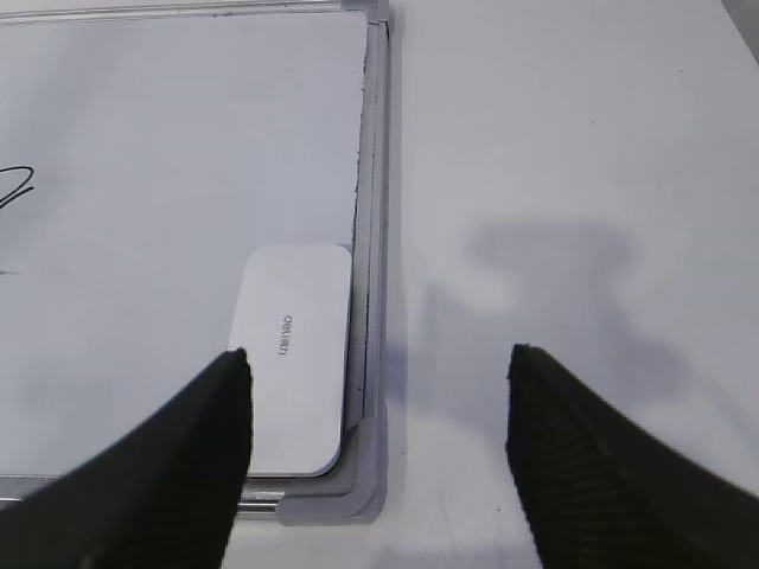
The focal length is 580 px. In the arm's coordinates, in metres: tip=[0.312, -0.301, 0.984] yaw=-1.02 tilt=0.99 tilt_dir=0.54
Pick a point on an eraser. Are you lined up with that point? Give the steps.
Eraser: at (294, 356)
Where the gripper would land, going straight down: (362, 531)
Error right in the image ≈ -0.036 m
Error up in the image ≈ 0.077 m
Image right, in the arm's axes = (cos(yaw), sin(yaw)) = (cos(-1.02), sin(-1.02)) = (0.523, -0.852)
Image up, in the arm's axes = (-sin(yaw), cos(yaw)) = (0.852, 0.523)
Move = error right × image right + error up × image up = -0.036 × (0.523, -0.852) + 0.077 × (0.852, 0.523) = (0.047, 0.071) m
Goal = tip + move = (0.312, -0.301) + (0.047, 0.071) = (0.359, -0.230) m
Length of the move = √(0.047² + 0.071²) = 0.085 m
Lined up (within 0.02 m)? 0.085 ≥ 0.02, so no
